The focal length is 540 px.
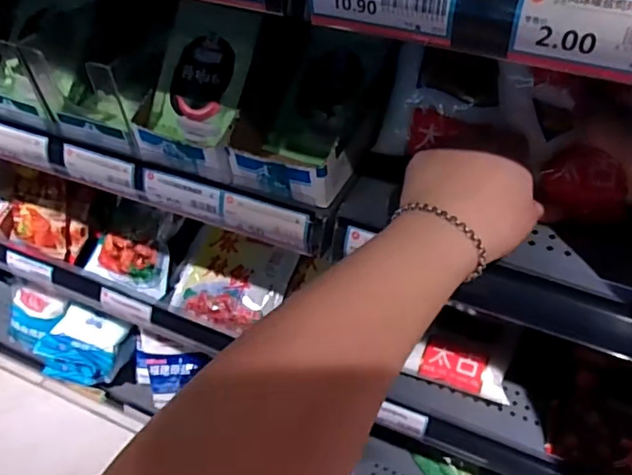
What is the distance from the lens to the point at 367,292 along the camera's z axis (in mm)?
267

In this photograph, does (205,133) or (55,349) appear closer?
(205,133)

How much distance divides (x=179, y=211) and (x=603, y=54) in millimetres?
352

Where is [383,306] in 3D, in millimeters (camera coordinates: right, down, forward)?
(34, 34, 268)

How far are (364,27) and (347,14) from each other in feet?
0.035

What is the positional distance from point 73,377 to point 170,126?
55.0cm

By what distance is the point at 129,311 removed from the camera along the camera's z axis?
27.01 inches

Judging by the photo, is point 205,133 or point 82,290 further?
point 82,290

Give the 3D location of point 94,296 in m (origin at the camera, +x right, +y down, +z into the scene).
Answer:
(-0.275, 0.073, 0.707)

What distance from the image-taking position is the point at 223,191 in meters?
0.446

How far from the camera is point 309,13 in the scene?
0.288 metres

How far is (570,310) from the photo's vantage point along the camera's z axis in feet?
1.209

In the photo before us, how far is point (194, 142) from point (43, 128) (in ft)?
0.514

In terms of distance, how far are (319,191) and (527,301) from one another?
0.172 m

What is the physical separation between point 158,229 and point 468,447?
0.432 meters

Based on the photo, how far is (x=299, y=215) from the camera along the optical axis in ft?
1.396

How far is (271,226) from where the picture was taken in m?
0.436

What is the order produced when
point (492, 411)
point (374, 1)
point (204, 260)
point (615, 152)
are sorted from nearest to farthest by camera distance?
point (374, 1), point (615, 152), point (492, 411), point (204, 260)

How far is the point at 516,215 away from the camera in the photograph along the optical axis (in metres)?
0.335

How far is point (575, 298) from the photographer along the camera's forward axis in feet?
1.201

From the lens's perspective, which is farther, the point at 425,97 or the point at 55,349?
the point at 55,349

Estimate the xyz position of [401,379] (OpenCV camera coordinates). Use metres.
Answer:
(0.093, 0.153, 0.585)

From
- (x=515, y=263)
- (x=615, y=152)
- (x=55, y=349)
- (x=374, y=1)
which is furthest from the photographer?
(x=55, y=349)
